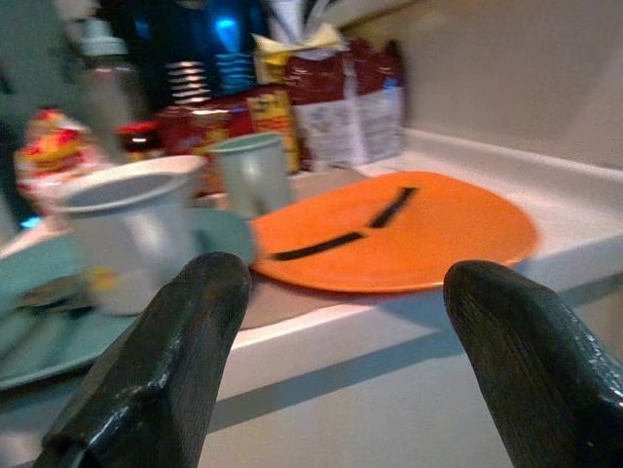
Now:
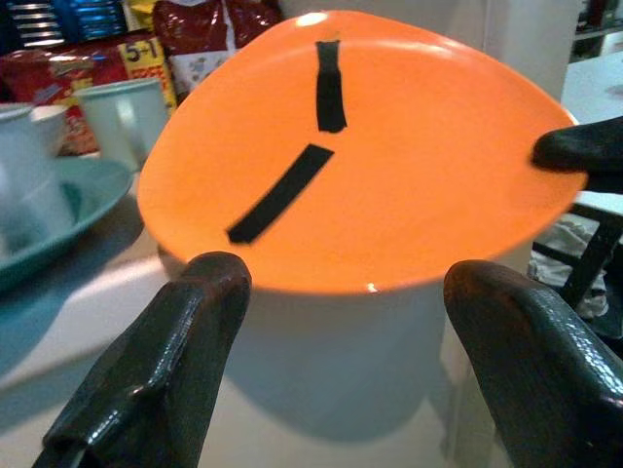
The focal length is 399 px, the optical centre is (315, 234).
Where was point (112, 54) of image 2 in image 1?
[246, 106]
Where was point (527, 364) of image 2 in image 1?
on the gripper
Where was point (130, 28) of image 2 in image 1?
[261, 80]
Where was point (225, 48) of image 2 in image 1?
[344, 98]
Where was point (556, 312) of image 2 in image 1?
on the gripper
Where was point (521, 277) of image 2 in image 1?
on the gripper
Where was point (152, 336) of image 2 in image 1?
on the gripper
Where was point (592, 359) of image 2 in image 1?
on the gripper
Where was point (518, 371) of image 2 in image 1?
on the gripper
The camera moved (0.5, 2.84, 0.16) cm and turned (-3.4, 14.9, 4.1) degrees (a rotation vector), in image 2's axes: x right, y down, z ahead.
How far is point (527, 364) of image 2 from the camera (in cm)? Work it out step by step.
Match in image 1: it moves with the camera, so can't triangulate
Depth by eye ≈ 6.9 cm
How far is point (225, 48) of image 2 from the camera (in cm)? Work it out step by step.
Match in image 1: (344, 98)
Lens distortion: small
With the camera's turn undone = (344, 98) rotated by (3.4, -14.9, -4.1) degrees = (228, 70)
Shift in y = 70 - 48 = 22 px
Pixels from centre = 70 - 234 = -164 px
Depth = (focal length * move down - pixels from centre * move ahead) / shift = (399 * 2.84 - (-164) * 0.16) / 22 = (1133.16 - (-26.24)) / 22 = 1159.4 / 22 = 52.7 cm
